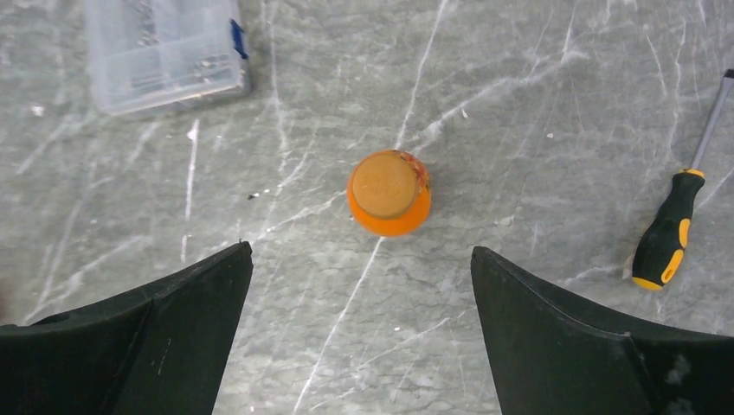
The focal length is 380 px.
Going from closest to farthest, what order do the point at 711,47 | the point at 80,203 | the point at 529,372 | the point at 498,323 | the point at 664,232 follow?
1. the point at 529,372
2. the point at 498,323
3. the point at 664,232
4. the point at 711,47
5. the point at 80,203

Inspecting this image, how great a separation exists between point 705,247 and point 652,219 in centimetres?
4.7

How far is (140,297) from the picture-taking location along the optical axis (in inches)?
3.57

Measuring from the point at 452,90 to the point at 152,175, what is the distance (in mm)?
303

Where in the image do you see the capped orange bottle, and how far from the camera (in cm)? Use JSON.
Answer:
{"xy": [390, 219], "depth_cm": 22.7}

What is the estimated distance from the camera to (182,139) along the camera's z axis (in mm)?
370

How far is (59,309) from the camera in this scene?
37.3 centimetres

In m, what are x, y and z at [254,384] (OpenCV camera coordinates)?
(-0.110, 0.166, 0.346)

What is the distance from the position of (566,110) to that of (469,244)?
0.147 m

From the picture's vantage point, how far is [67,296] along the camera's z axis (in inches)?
14.69

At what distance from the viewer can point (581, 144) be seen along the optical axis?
1.075 ft

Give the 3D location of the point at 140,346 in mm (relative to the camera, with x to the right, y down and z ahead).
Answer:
(-50, 30, 80)

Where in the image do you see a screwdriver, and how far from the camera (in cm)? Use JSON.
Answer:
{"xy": [671, 226], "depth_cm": 29.3}

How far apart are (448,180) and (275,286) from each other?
0.614 ft

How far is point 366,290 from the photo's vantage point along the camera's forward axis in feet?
1.116

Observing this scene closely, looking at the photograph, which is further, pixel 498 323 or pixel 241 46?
pixel 241 46

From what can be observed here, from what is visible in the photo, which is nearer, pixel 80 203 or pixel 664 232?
pixel 664 232

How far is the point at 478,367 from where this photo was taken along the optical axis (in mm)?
325

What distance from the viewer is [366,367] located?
33.6 cm
